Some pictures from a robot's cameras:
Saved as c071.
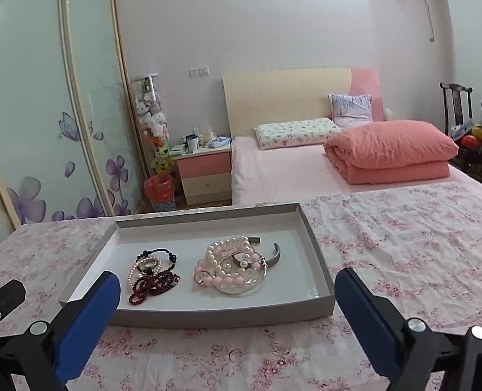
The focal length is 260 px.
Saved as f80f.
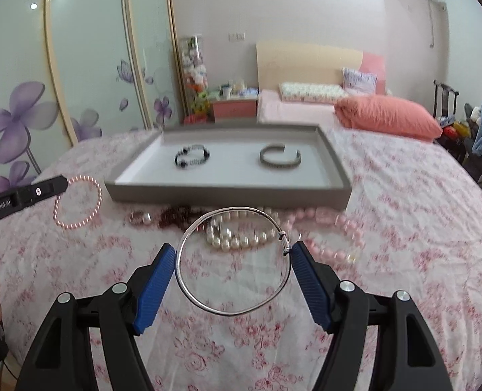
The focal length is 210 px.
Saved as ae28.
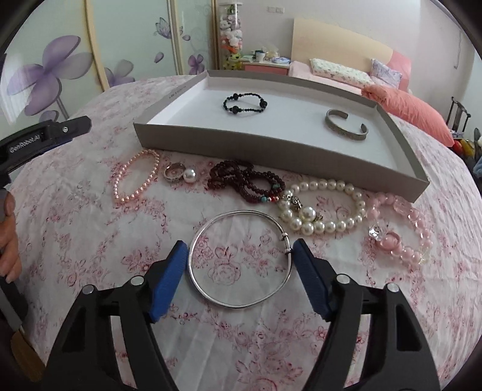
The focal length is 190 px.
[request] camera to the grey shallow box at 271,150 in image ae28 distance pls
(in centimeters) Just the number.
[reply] 15.0
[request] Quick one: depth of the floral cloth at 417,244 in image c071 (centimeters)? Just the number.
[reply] 31.2
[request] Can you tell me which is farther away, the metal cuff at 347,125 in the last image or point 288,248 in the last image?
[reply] metal cuff at 347,125 in the last image
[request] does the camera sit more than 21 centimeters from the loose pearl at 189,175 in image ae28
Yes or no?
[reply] No
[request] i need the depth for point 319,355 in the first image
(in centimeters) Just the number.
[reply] 20.0
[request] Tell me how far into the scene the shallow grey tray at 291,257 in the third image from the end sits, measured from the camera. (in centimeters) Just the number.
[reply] 33.9
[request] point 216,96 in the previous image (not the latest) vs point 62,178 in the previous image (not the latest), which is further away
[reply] point 216,96 in the previous image (not the latest)
